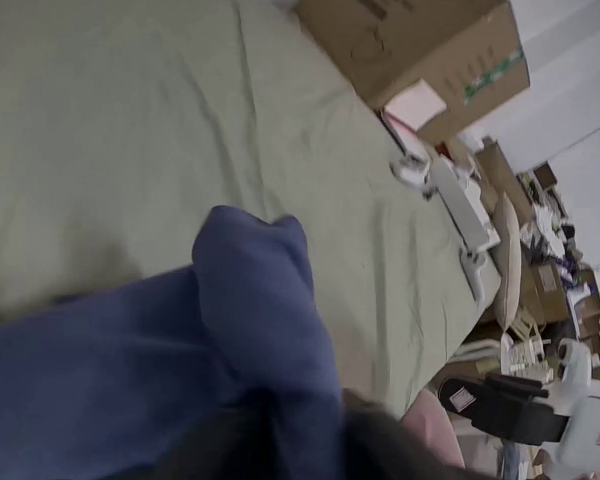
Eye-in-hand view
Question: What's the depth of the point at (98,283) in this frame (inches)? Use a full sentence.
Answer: The point at (98,283) appears at a camera distance of 6 inches.

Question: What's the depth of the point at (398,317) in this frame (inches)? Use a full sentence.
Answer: The point at (398,317) appears at a camera distance of 13 inches.

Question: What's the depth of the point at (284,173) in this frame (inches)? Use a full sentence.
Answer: The point at (284,173) appears at a camera distance of 13 inches.

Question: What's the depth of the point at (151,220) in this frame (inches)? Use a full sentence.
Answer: The point at (151,220) appears at a camera distance of 8 inches.

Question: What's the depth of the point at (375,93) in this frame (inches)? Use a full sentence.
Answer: The point at (375,93) appears at a camera distance of 27 inches.

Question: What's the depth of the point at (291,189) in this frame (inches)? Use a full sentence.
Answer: The point at (291,189) appears at a camera distance of 13 inches.

